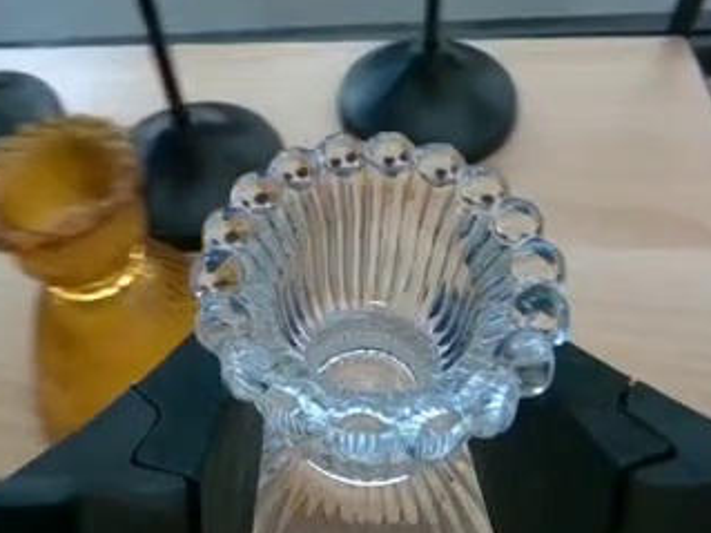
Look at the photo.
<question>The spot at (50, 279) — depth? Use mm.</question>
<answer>166 mm</answer>
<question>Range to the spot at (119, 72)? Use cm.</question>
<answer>30.9 cm</answer>
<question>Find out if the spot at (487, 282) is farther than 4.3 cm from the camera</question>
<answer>yes</answer>
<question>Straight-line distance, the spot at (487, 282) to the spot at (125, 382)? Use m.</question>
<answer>0.138 m</answer>
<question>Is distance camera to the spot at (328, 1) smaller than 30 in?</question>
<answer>no</answer>
